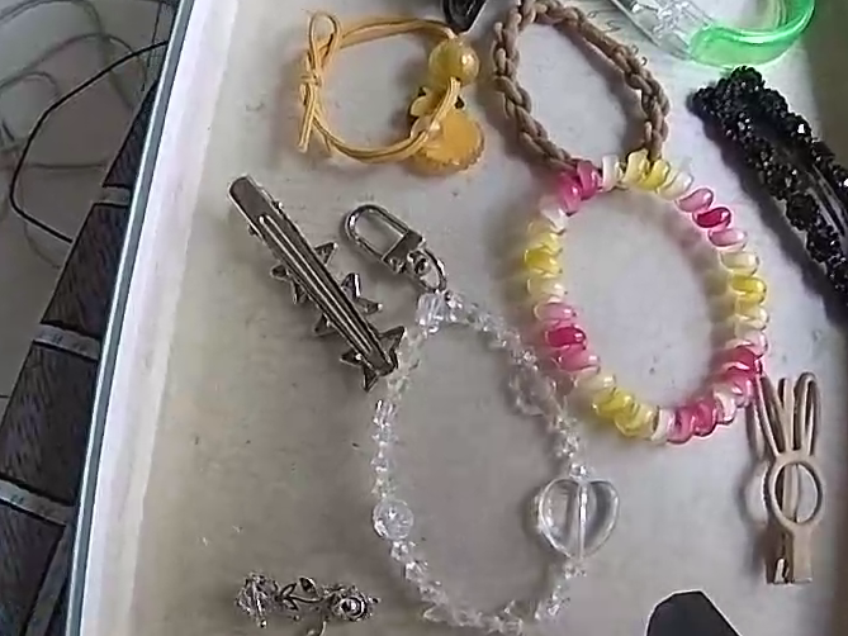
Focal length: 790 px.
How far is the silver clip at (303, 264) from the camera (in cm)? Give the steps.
Actual size ≈ 6.3 cm
Edge pixels: (234, 181), (393, 372)
Size in pixels = sqrt((393 - 234)^2 + (372 - 181)^2) = 249 px
Distance from the camera = focal length * actual size / size in pixels = 790 * 6.3 / 249 = 20.0 cm
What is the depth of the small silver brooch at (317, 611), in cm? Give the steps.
Actual size ≈ 3.1 cm
Edge pixels: (237, 595), (361, 620)
Size in pixels = sqrt((361 - 237)^2 + (620 - 595)^2) = 126 px
Distance from the camera = focal length * actual size / size in pixels = 790 * 3.1 / 126 = 19.4 cm
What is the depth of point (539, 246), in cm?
18.9
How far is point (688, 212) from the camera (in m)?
0.186
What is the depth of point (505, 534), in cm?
18.2
